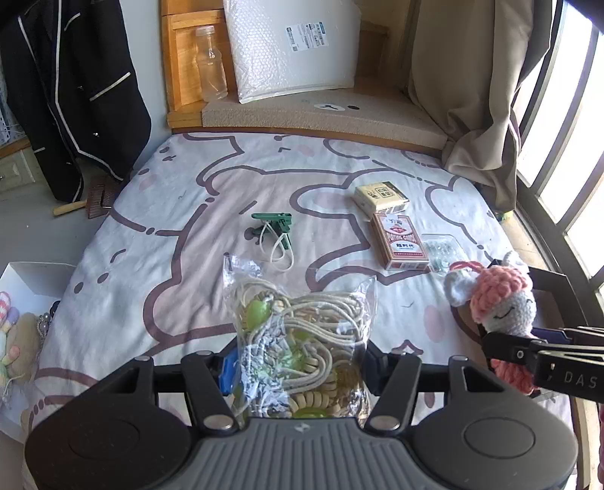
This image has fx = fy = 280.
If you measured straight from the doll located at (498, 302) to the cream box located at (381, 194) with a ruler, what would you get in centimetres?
27.9
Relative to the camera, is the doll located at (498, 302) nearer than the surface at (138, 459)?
no
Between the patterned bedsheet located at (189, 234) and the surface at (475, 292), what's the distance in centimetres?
33.2
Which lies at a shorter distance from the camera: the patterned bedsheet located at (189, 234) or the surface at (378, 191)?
patterned bedsheet located at (189, 234)
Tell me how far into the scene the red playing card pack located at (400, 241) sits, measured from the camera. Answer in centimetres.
35.5
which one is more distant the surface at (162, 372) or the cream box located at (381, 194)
cream box located at (381, 194)
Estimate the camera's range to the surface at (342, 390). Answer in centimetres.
11.9
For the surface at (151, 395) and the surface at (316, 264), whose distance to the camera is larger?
surface at (316, 264)
